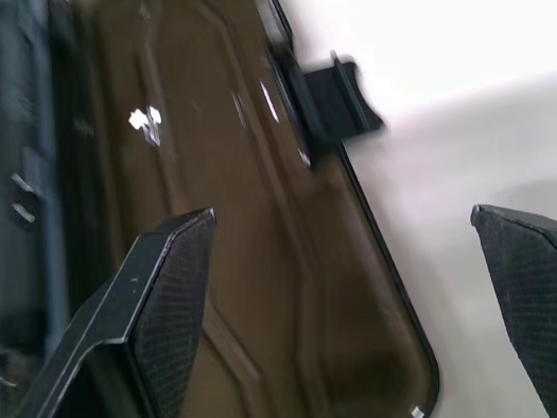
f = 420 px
<question>From the camera, how far is the spot at pixel (209,94)?
(a) 0.15 m
(b) 0.26 m
(c) 0.42 m</question>
<answer>a</answer>
<question>Does the camera see the spot at pixel (395,379) at a greater distance than the spot at pixel (290,201)?
(a) No
(b) Yes</question>
<answer>a</answer>
<question>what depth is the spot at pixel (363,201) at
(a) 0.48 m
(b) 0.20 m
(c) 0.13 m
(d) 0.31 m</question>
<answer>c</answer>
<question>Find the difference in distance from the camera, the spot at pixel (351,135) versus the spot at pixel (506,317).
(a) 0.04 m
(b) 0.08 m</question>
<answer>a</answer>
<question>Does the spot at pixel (36,343) sit beyond the 0.25 m mark from the camera?
(a) Yes
(b) No</question>
<answer>b</answer>
